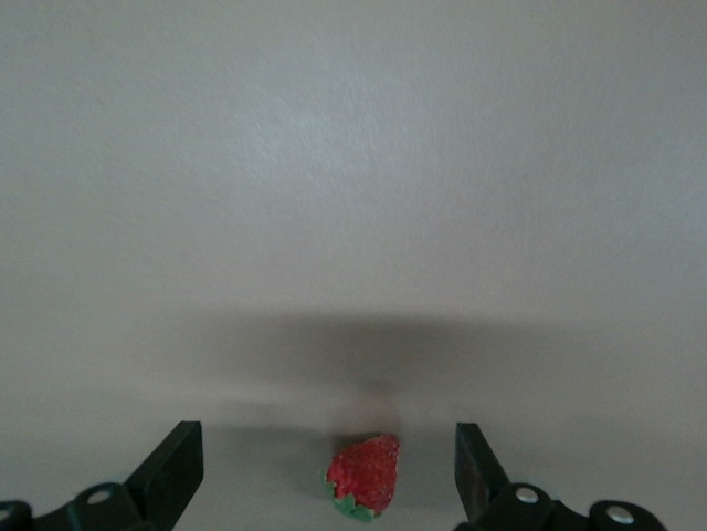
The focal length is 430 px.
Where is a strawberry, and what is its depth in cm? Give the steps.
Pixel: (365, 475)
Opposite edges: (326, 472), (397, 480)
Size in the image = √((397 − 326)² + (480 − 472)²) = 71 px
Actual size ≈ 3.1 cm
Distance = focal length × actual size / size in the image = 430 × 3.1 / 71 = 18.8 cm
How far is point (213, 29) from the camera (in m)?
0.18
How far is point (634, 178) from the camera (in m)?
0.19
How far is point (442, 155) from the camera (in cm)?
18.6
